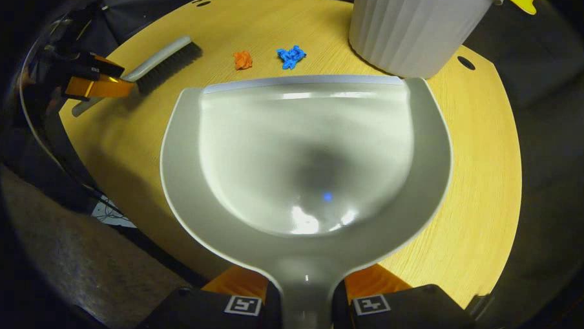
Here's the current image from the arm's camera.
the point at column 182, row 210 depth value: 12.1 cm
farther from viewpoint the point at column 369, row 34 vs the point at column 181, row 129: The point at column 369, row 34
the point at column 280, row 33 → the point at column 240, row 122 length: 30.7 cm
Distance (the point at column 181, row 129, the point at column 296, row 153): 9.9 cm
